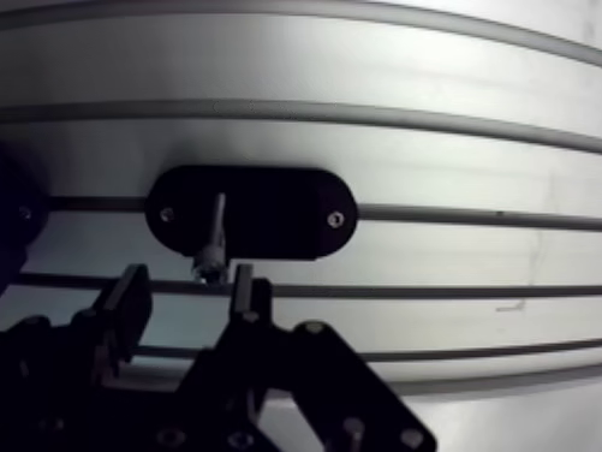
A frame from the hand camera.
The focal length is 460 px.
As far as I can tell, pixel (28, 213) is 8.3 in from the camera.
Comparing pixel (291, 284) and pixel (471, 392), the smaller distance from the camera belongs to pixel (291, 284).
Pixel (240, 130) lies at roughly 8.4 in from the camera.
The vector from pixel (488, 41) to pixel (240, 130) has a length of 5.1 in.
